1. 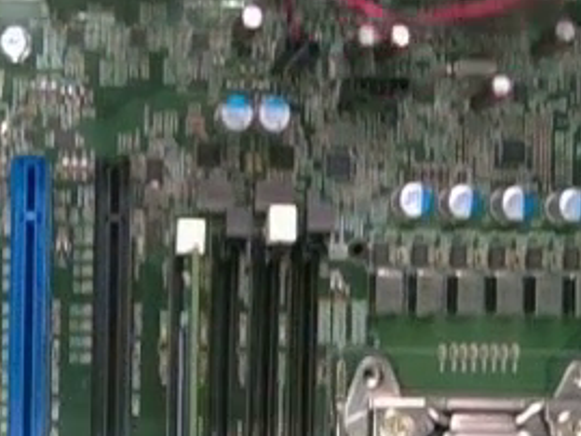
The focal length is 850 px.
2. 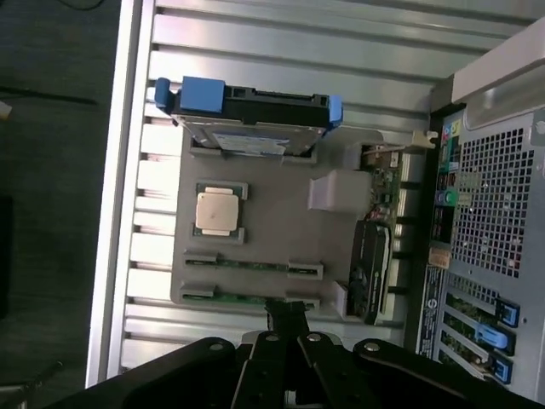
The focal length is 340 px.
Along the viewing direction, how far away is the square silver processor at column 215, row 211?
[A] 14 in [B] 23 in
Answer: A
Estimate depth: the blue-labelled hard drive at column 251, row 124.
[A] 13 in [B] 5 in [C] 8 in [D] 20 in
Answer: C
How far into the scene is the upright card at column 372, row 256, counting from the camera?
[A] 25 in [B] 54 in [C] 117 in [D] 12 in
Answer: D
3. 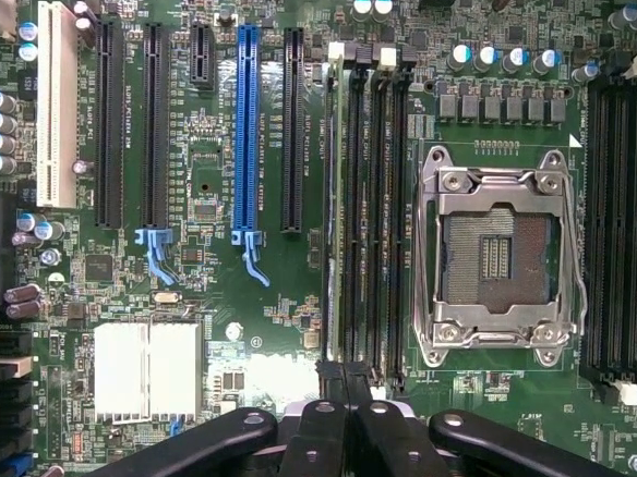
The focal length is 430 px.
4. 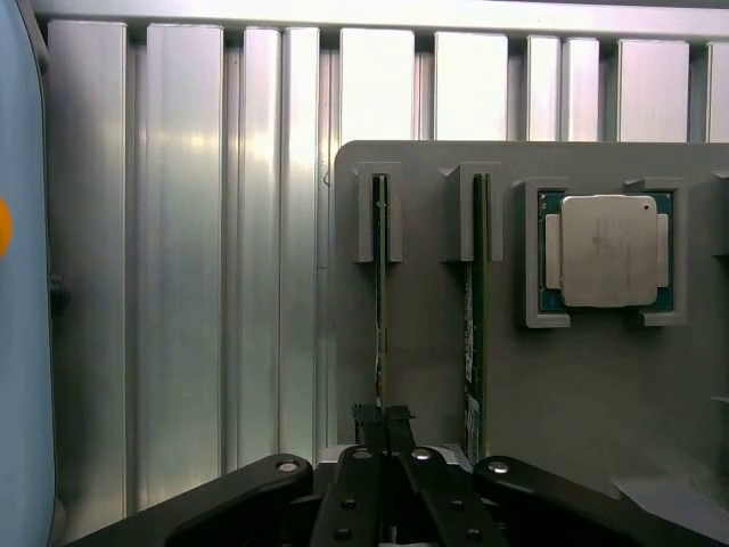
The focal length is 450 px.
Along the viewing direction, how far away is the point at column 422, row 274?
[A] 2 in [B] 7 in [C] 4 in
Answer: B
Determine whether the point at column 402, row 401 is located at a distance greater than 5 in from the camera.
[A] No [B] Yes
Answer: B
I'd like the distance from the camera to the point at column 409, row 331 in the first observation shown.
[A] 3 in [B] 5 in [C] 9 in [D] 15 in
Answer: C
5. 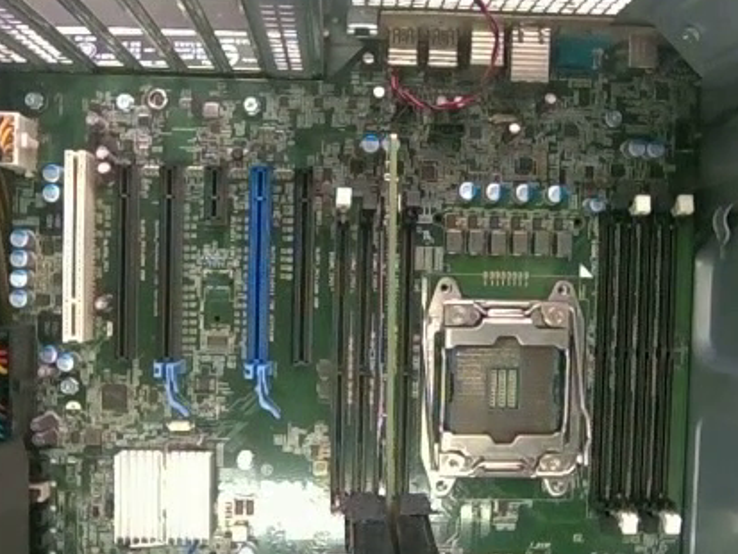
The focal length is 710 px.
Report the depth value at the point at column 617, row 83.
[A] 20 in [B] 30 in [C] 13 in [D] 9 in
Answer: C
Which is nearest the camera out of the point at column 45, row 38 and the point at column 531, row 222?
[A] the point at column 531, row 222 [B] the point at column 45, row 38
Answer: B
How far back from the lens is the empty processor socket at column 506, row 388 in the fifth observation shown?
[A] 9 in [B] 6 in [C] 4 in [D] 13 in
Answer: D
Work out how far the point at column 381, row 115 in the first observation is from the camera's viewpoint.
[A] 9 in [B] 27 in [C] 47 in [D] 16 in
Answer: A
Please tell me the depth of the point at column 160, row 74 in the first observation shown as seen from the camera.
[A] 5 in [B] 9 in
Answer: B
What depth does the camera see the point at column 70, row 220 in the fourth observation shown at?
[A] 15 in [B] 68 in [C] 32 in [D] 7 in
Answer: D
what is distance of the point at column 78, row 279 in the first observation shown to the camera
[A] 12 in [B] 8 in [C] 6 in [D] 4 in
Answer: B
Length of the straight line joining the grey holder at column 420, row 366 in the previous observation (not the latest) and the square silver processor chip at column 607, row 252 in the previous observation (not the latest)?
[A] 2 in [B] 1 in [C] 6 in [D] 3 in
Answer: D
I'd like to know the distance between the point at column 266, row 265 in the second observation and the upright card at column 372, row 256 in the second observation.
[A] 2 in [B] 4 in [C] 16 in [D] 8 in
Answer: B
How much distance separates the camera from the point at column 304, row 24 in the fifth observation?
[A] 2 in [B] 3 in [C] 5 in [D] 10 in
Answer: D
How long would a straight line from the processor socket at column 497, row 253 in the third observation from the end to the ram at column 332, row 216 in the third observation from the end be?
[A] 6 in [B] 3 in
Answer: B
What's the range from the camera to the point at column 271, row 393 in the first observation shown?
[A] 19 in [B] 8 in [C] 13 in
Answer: B
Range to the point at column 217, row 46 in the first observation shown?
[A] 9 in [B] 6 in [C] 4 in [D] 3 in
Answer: A
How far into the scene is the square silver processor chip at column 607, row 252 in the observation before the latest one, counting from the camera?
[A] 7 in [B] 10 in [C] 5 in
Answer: A
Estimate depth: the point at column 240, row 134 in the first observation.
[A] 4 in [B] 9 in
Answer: B
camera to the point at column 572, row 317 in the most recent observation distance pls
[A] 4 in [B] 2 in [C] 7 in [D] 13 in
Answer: D
